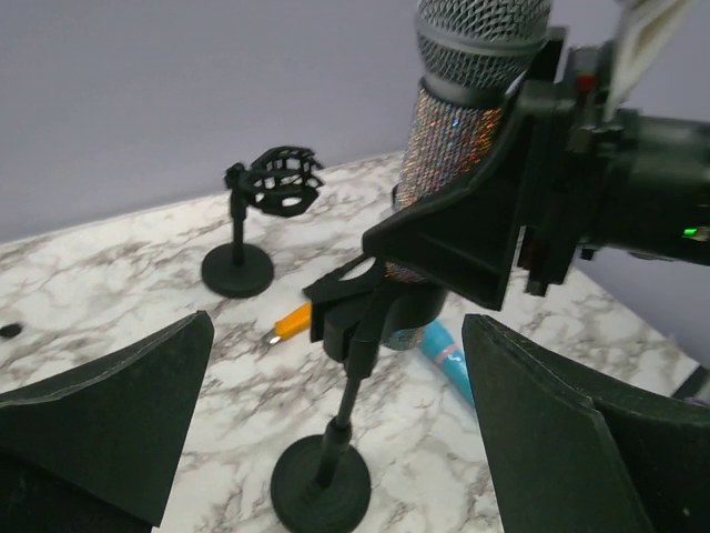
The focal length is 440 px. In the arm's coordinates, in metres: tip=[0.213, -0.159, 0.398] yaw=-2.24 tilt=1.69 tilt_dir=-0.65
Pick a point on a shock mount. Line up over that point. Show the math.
Shock mount: at (274, 182)
Spot straight below the gripper: below the image
Gap right in the image ≈ -0.060 m
Gap up in the image ≈ 0.352 m
Image right, in the arm's axes = (cos(yaw), sin(yaw)) = (cos(-2.24), sin(-2.24)) = (-0.620, -0.784)
Image up, in the arm's axes = (-sin(yaw), cos(yaw)) = (0.784, -0.620)
Move = gap right × image right + gap up × image up = -0.060 × (-0.620, -0.784) + 0.352 × (0.784, -0.620) = (0.313, -0.171) m
Target = tip + move = (0.213, -0.159) + (0.313, -0.171) = (0.526, -0.330) m
Distance to move = √(0.313² + (-0.171)²) = 0.357 m
Lined up already (within 0.02 m)? 0.357 ≥ 0.02, so no
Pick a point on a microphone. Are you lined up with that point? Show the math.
Microphone: at (449, 122)
Spot straight below the gripper: below the image
Gap right in the image ≈ 0.039 m
Gap up in the image ≈ 0.083 m
Image right, in the arm's axes = (cos(yaw), sin(yaw)) = (cos(-2.24), sin(-2.24)) = (-0.620, -0.784)
Image up, in the arm's axes = (-sin(yaw), cos(yaw)) = (0.784, -0.620)
Move = gap right × image right + gap up × image up = 0.039 × (-0.620, -0.784) + 0.083 × (0.784, -0.620) = (0.041, -0.082) m
Target = tip + move = (0.213, -0.159) + (0.041, -0.082) = (0.254, -0.241) m
Distance to move = √(0.041² + (-0.082)²) = 0.092 m
Lined up (within 0.02 m)? 0.092 ≥ 0.02, so no
